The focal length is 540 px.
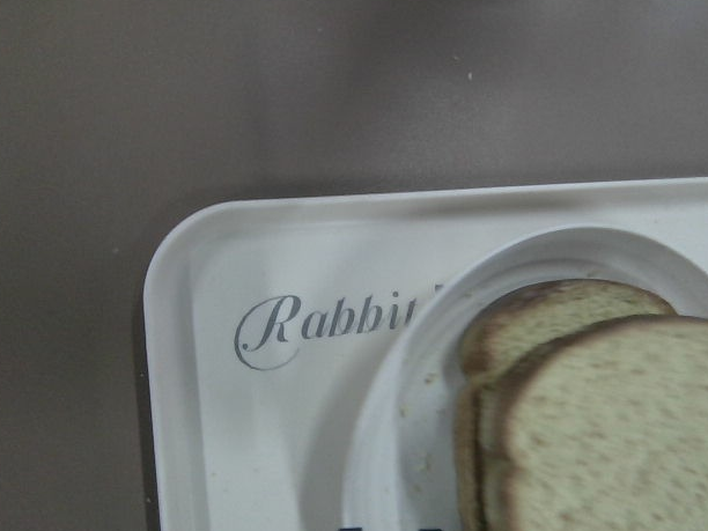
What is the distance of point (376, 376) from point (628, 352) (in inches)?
3.55

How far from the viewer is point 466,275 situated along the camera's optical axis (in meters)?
0.21

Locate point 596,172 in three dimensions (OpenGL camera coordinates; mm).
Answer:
(112, 43, -249)

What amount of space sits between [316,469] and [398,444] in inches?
1.29

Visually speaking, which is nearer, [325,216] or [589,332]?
[589,332]

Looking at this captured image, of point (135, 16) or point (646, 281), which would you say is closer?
point (135, 16)

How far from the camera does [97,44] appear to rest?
0.20 m

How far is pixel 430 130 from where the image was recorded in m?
0.23

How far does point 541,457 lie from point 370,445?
0.06m

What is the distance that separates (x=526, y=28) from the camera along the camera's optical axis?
0.818 feet

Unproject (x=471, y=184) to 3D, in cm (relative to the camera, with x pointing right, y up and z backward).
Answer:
(5.1, 3.5, -23.4)

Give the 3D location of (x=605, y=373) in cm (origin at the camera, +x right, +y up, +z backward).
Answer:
(8.5, -3.6, -18.0)

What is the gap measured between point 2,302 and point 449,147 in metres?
0.18

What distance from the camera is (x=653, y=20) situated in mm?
267

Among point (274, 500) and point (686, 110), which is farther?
point (686, 110)

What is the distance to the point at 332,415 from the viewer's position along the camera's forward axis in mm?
209

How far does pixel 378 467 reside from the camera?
0.669ft

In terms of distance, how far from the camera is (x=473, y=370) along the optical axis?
8.08 inches

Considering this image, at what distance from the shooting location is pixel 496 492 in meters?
0.17

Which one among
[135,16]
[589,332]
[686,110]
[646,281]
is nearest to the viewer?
[589,332]

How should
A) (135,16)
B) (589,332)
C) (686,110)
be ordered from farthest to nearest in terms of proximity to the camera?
1. (686,110)
2. (135,16)
3. (589,332)

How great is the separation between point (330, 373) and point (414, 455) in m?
0.05
